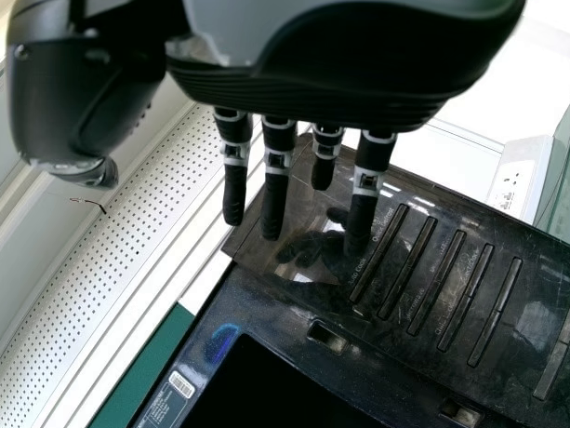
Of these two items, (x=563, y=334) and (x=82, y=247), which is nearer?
(x=563, y=334)

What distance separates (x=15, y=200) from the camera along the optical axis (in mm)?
655

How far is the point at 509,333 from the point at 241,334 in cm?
16.7

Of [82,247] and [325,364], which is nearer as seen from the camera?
[325,364]

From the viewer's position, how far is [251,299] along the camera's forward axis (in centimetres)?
23.2

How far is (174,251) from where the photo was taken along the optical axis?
77.3 cm

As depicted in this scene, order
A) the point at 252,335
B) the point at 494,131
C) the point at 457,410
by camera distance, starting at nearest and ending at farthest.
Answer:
the point at 457,410 < the point at 252,335 < the point at 494,131

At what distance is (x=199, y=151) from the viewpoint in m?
0.911

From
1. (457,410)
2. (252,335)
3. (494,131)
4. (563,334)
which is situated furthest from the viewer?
(494,131)

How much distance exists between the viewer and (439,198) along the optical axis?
7.56 inches

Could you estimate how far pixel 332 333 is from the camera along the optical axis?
8.26 inches

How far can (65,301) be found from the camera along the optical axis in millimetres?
749

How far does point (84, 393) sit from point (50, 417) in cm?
13.5

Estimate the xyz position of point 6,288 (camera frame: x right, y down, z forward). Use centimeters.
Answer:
(-70.5, 20.3, 67.3)

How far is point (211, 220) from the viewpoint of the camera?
798 mm

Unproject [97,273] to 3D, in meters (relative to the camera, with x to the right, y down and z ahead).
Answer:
(-0.474, 0.155, 0.778)

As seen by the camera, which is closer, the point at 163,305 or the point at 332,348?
the point at 332,348

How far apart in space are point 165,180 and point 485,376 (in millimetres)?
871

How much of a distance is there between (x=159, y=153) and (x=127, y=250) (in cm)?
30.4

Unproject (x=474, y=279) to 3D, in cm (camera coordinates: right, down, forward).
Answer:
(10.3, 3.8, 16.7)

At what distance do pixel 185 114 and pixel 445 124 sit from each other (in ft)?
2.456

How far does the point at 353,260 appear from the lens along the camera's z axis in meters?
0.194

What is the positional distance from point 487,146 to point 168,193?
2.673 feet
